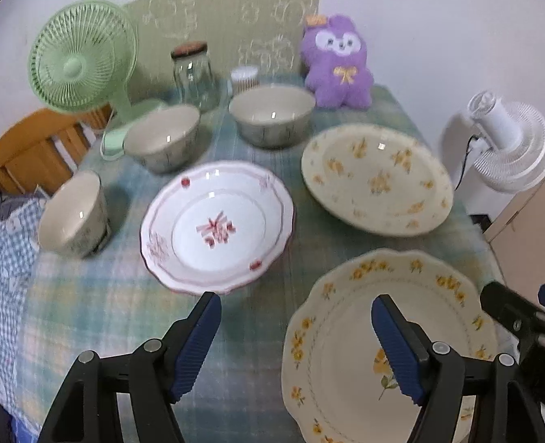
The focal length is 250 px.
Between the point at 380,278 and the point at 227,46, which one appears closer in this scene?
the point at 380,278

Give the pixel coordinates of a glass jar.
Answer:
[195, 76]

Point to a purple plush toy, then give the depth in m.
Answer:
[339,64], 0.386 m

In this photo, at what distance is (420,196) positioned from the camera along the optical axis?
28.7 centimetres

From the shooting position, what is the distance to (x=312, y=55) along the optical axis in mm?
403

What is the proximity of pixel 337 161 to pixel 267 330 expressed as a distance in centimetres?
23.7

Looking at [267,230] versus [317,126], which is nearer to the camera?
[267,230]

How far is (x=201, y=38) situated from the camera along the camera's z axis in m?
0.436

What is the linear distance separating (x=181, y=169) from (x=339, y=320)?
309 millimetres

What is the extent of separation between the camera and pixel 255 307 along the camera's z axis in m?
0.238

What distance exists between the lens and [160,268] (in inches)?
9.28

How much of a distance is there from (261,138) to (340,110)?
0.673 feet

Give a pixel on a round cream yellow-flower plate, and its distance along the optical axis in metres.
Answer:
(378, 180), 0.320 metres

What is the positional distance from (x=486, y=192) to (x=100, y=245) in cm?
137.7

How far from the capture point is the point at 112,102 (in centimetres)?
40.4

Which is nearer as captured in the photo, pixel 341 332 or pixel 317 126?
pixel 341 332

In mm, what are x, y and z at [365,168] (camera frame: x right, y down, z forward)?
(131, -77, 333)

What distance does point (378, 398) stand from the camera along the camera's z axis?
0.168 metres

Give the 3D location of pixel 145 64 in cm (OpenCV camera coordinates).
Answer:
(-31.9, -38.3, 46.7)

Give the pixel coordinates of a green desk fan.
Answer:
(81, 60)

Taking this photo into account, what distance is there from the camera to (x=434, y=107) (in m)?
0.559
